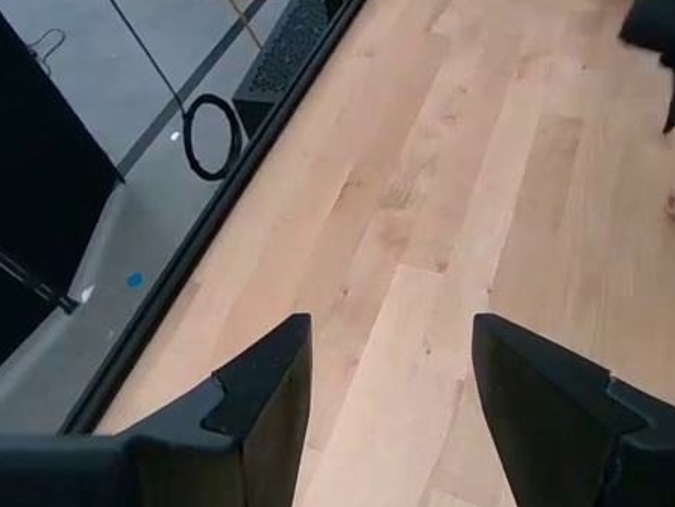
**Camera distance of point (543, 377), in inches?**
2.9 inches.

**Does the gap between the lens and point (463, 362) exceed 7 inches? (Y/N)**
Y.

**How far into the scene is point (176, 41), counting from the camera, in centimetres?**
238.3 centimetres.

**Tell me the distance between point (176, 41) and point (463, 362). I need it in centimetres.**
241.4 centimetres.

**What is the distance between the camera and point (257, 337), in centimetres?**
48.1 centimetres.

